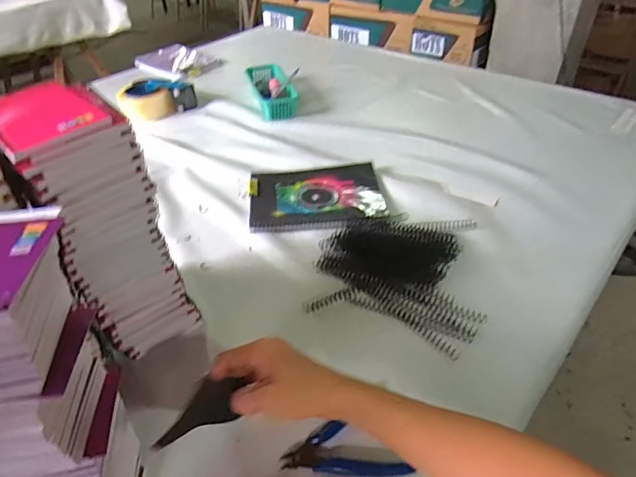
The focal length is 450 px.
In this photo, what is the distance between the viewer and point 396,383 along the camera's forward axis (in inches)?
18.72

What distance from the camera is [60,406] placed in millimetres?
293

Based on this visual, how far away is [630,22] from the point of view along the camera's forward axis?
1733 millimetres

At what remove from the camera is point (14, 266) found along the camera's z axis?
0.797 ft

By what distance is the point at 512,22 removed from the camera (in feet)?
4.576

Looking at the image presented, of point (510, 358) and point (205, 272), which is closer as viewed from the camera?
point (510, 358)

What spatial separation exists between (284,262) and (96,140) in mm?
309

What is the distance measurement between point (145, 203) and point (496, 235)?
47.3cm

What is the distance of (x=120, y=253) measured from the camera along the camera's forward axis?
0.423 m

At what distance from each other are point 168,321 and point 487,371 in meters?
0.354

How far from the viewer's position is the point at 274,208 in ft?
2.282

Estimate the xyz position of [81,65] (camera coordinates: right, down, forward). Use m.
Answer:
(-1.175, -0.859, 2.179)

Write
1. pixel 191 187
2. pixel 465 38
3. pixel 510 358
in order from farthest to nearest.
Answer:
1. pixel 465 38
2. pixel 191 187
3. pixel 510 358

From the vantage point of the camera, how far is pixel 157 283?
18.67 inches

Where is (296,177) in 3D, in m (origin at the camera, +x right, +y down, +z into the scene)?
(-0.038, -0.103, 0.763)

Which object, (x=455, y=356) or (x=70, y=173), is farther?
(x=455, y=356)

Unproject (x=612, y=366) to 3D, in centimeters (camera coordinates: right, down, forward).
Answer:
(84.1, 36.7, 132.6)

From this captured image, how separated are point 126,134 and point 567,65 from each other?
1418mm

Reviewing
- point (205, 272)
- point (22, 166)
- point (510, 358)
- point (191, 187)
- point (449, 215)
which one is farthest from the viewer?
point (191, 187)

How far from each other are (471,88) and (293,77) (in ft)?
1.250

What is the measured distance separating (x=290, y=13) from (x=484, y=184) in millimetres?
1534

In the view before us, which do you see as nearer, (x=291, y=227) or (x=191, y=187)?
(x=291, y=227)

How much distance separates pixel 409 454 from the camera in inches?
13.72
